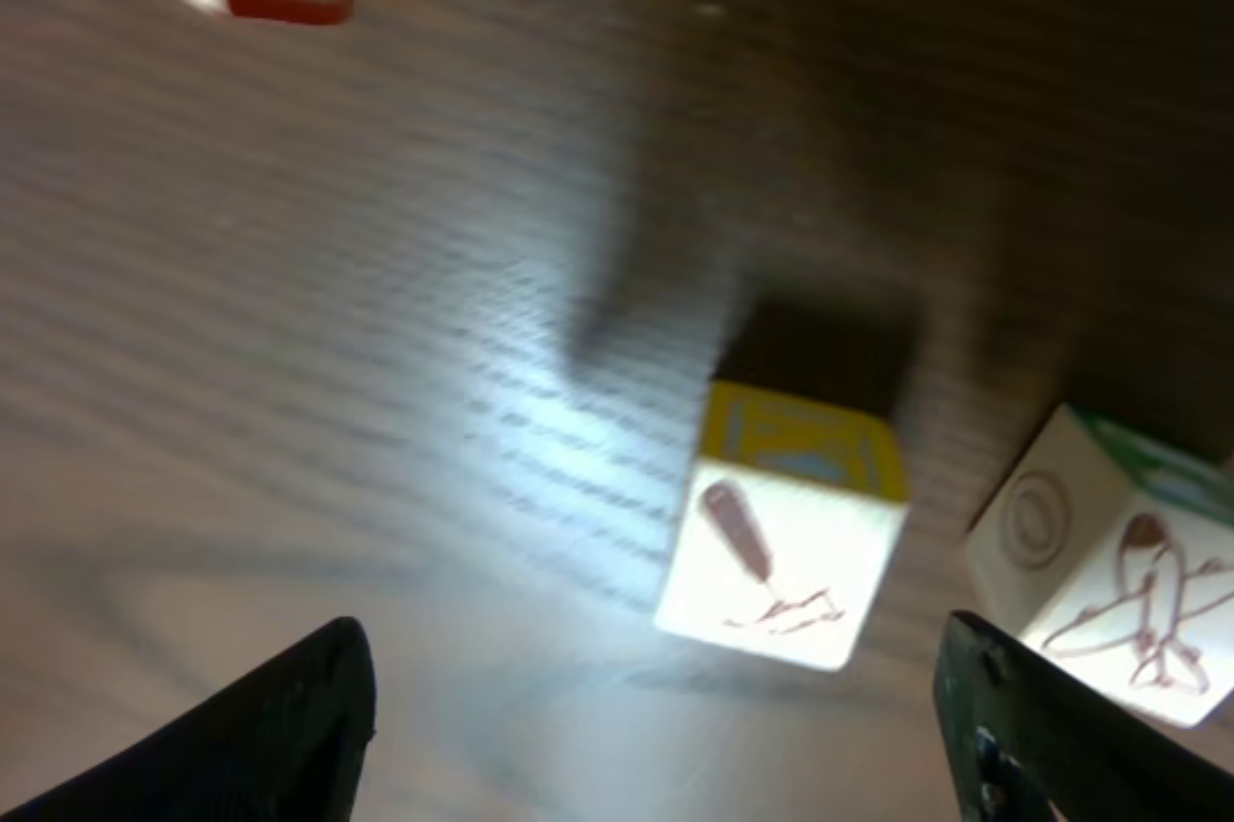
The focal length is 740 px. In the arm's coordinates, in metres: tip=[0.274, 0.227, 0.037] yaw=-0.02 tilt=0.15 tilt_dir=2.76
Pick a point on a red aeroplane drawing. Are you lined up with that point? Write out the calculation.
Red aeroplane drawing: pixel (1166, 592)
Spot straight below the gripper: (656, 597)
Offset right in the image ≈ 0.068 m
Offset up in the image ≈ 0.009 m
Image right, in the arm's axes = (cos(yaw), sin(yaw)) = (cos(-0.02), sin(-0.02)) = (1.000, -0.020)
Image up, in the arm's axes = (-sin(yaw), cos(yaw)) = (0.020, 1.000)
Move = offset right × image right + offset up × image up = 0.068 × (1.000, -0.020) + 0.009 × (0.020, 1.000) = (0.068, 0.008) m
Goal = tip + move = (0.274, 0.227) + (0.068, 0.008) = (0.342, 0.235) m
Length of the move = √(0.068² + 0.008²) = 0.068 m
Lined up (within 0.02 m)? 0.068 ≥ 0.02, so no
